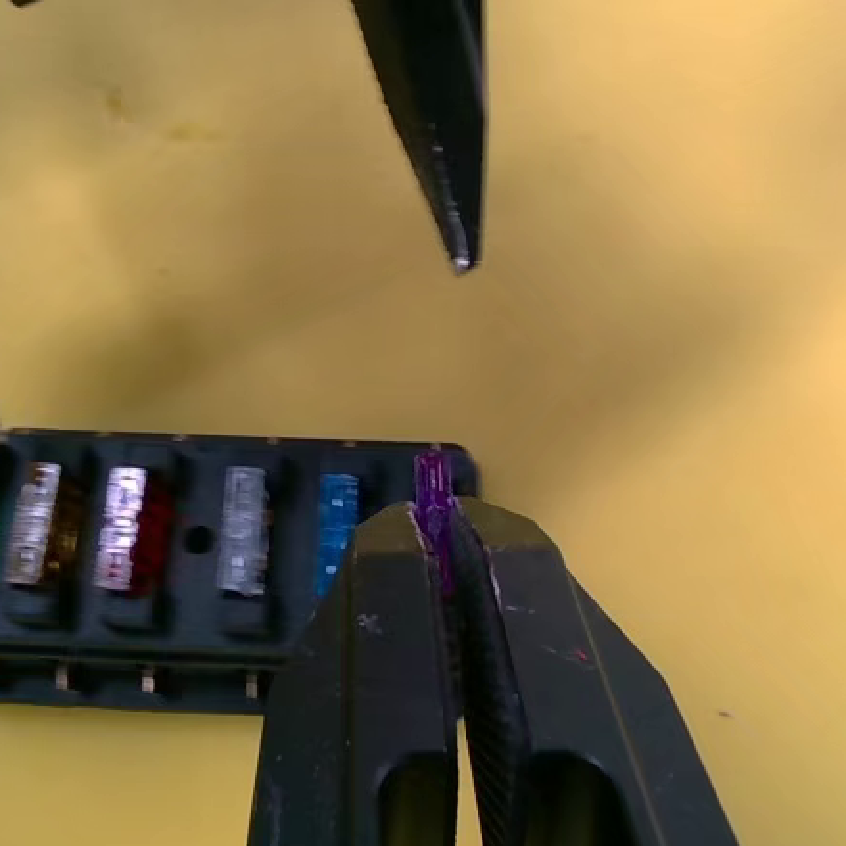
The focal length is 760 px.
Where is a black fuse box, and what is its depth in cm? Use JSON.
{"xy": [185, 643], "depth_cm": 12.7}
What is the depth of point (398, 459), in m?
0.138
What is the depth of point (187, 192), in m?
0.177
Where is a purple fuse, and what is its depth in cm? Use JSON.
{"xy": [432, 470], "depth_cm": 11.6}
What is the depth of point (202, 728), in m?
0.141
